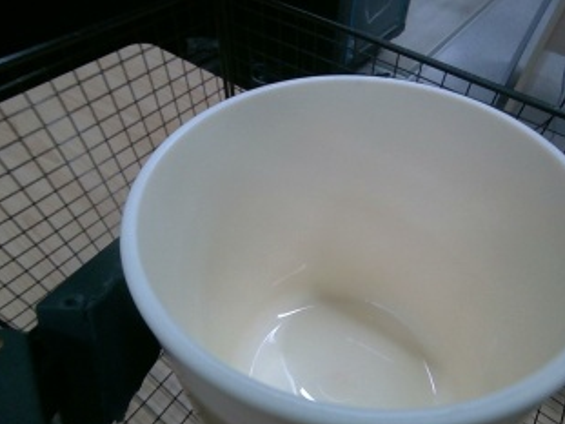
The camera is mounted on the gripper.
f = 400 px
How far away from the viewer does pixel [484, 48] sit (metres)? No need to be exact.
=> Its depth is about 1.73 metres.
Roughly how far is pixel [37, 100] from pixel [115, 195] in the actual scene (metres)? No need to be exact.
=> My estimate is 0.18 metres.
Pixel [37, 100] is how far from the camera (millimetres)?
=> I'd estimate 446 millimetres.
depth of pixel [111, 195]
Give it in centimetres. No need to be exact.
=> Pixel [111, 195] sits about 36 centimetres away.
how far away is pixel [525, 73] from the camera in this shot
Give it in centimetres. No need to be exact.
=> Depth: 123 centimetres.
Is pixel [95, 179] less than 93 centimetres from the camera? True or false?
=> True
